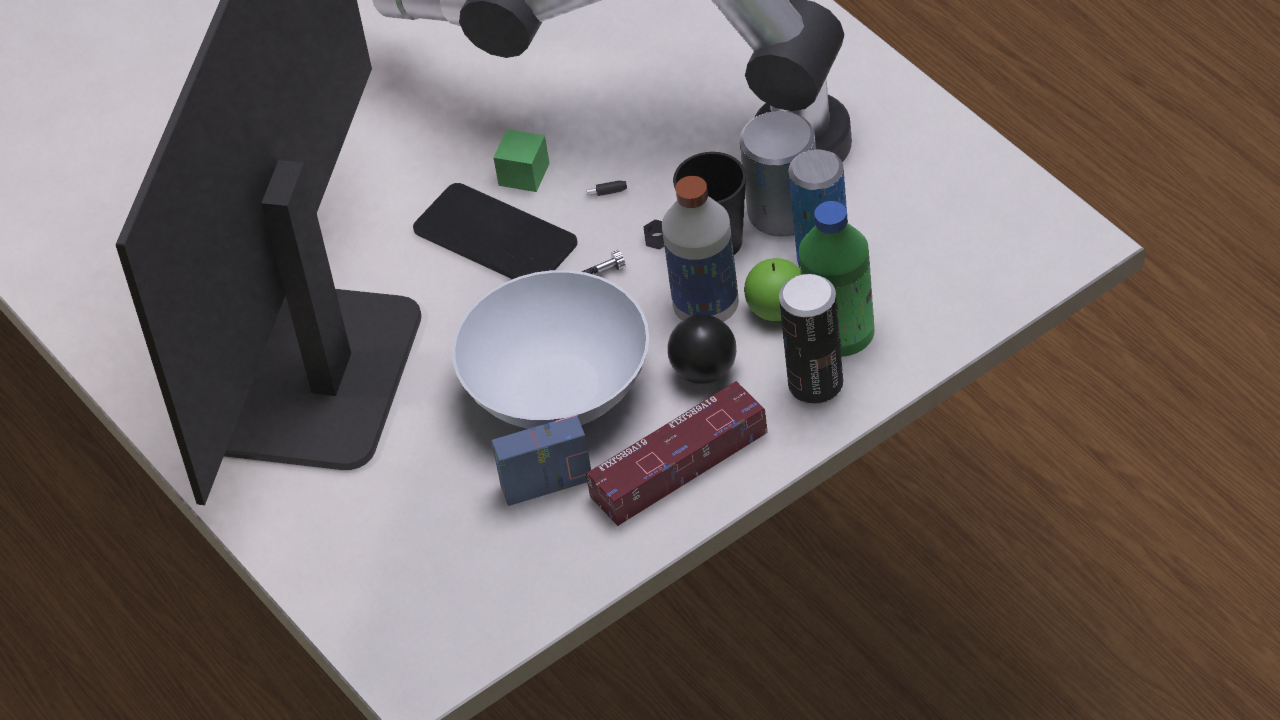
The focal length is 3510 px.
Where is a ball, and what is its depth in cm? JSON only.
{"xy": [702, 349], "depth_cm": 333.3}
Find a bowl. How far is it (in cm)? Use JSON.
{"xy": [551, 347], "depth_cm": 342.3}
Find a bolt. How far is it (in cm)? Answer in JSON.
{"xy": [609, 263], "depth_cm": 348.0}
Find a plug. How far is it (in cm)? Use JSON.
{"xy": [608, 188], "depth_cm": 355.1}
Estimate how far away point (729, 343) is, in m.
3.35
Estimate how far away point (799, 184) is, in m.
3.36
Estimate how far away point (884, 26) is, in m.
4.72
